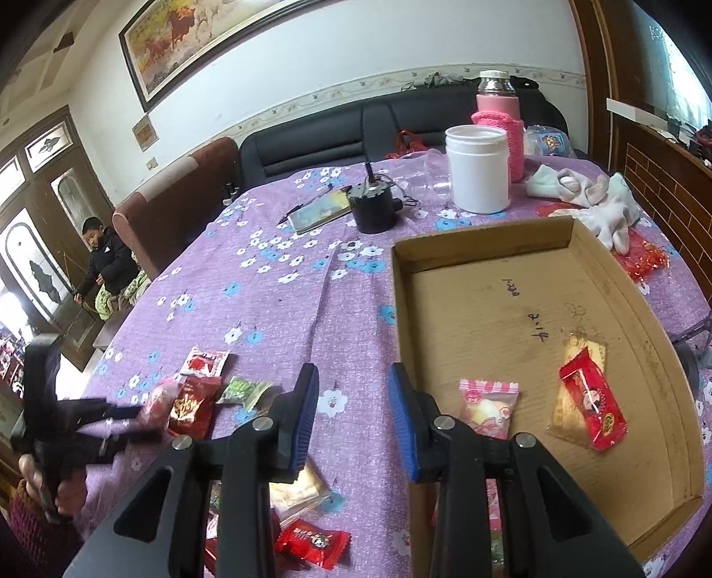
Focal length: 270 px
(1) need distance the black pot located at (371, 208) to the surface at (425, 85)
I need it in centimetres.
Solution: 132.1 centimetres
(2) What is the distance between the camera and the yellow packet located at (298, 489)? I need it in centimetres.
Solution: 14.8 centimetres
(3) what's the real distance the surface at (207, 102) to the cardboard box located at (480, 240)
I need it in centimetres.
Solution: 211.0 centimetres
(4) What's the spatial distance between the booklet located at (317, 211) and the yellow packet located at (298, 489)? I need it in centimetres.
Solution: 39.8 centimetres
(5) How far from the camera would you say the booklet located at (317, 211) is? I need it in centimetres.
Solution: 43.7 centimetres
